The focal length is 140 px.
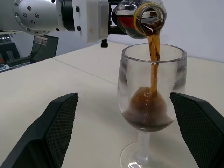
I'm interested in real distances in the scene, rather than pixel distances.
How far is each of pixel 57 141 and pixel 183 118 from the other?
0.074 meters

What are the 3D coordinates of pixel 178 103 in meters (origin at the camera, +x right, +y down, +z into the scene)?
(0.046, 0.013, 0.092)

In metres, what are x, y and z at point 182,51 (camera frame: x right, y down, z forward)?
(0.071, -0.032, 0.136)

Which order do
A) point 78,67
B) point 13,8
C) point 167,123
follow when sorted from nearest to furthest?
point 167,123
point 13,8
point 78,67

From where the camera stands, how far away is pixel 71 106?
8.6 cm

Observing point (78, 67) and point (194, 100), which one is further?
point (78, 67)

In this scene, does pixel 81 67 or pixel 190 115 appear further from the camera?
pixel 81 67

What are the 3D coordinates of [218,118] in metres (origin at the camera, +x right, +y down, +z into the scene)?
(0.050, 0.016, 0.063)

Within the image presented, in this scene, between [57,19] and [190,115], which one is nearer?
[190,115]

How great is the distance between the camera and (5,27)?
0.212 metres

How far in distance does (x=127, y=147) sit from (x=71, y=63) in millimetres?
451

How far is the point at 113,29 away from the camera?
181 millimetres

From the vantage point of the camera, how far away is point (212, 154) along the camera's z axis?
0.061 meters

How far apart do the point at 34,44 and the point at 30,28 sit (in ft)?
2.940

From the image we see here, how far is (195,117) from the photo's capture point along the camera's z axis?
73 mm

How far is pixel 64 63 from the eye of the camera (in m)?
0.596

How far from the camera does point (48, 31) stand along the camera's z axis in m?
0.224

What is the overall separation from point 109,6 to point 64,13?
0.229ft

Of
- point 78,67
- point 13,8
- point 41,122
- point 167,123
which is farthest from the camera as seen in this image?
point 78,67

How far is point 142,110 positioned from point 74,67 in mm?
464

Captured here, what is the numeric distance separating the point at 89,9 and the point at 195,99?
138 mm

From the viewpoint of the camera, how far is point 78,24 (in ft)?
0.570

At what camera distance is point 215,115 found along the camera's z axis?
0.065 metres
